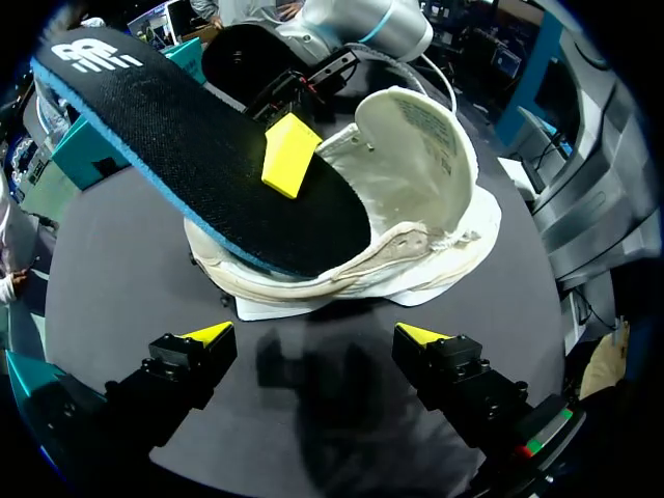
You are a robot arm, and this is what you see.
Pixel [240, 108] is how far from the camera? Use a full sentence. From where the picture was taken, pixel [240, 108] is about 322mm away.
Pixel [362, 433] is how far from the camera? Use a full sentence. From where the picture was taken, pixel [362, 433] is about 142mm away.
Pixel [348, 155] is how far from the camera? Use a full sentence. From where the picture was taken, pixel [348, 155] is about 138mm away.
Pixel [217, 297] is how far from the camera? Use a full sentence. From where the picture was taken, pixel [217, 297] is about 190mm away.
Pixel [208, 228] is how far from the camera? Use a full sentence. From where the picture was taken, pixel [208, 228] is about 72mm away.
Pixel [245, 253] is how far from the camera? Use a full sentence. From where the picture was taken, pixel [245, 253] is about 83mm away.
